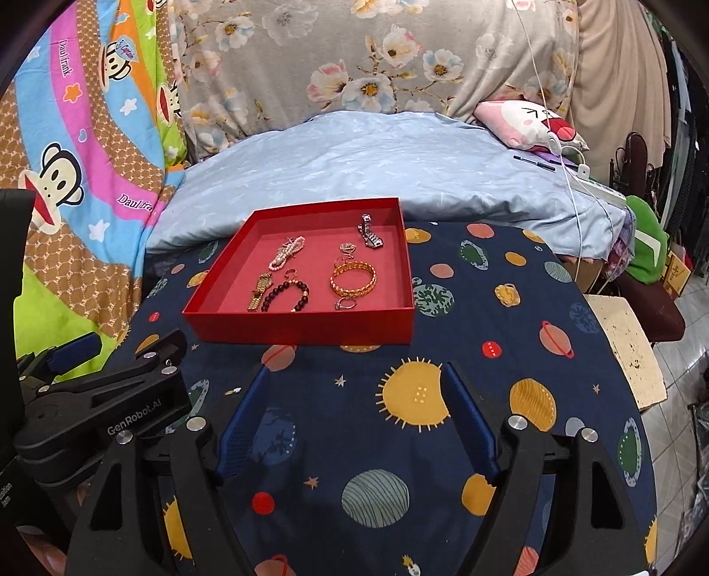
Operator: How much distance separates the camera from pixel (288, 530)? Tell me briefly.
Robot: Looks like 5.7 inches.
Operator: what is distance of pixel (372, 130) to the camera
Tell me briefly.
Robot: Somewhere near 33.4 inches.
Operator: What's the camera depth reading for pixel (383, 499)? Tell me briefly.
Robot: I'd estimate 6.3 inches.
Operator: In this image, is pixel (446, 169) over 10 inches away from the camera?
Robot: yes
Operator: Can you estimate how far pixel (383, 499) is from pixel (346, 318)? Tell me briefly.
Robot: ~6.0 inches
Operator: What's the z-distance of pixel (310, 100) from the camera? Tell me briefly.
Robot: Depth: 36.1 inches.
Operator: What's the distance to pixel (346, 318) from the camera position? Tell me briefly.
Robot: It's about 9.3 inches away.
